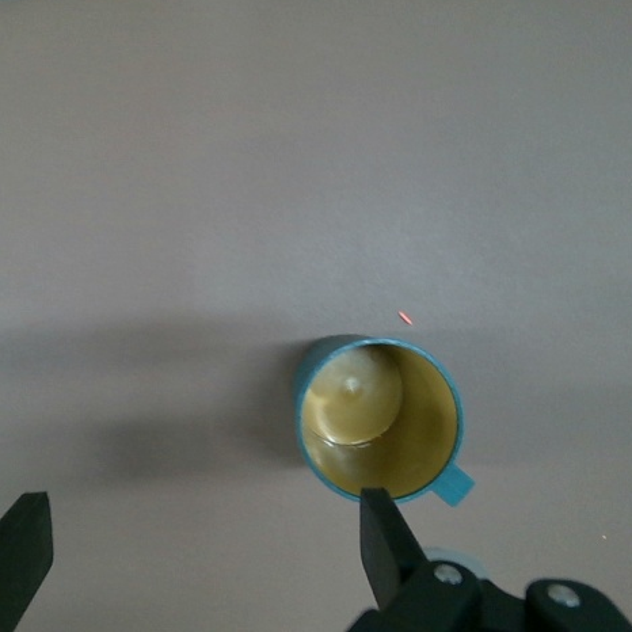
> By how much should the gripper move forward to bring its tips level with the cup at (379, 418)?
0.185 m
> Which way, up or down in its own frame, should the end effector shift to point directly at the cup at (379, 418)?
down
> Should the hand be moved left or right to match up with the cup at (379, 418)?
right
